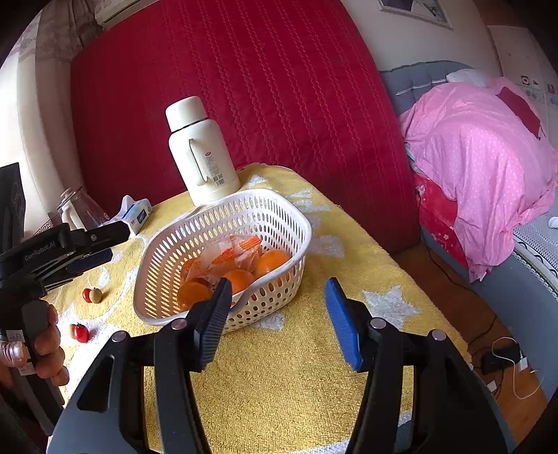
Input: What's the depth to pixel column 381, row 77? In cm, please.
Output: 97.6 cm.
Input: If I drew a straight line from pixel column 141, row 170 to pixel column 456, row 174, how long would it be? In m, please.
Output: 1.484 m.
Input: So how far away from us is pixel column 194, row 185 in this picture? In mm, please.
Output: 443 mm.
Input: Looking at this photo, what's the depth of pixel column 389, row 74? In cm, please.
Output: 97.0 cm.
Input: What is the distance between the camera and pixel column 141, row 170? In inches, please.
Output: 35.2 in.
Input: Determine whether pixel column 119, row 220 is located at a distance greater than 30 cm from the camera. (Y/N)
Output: Y.
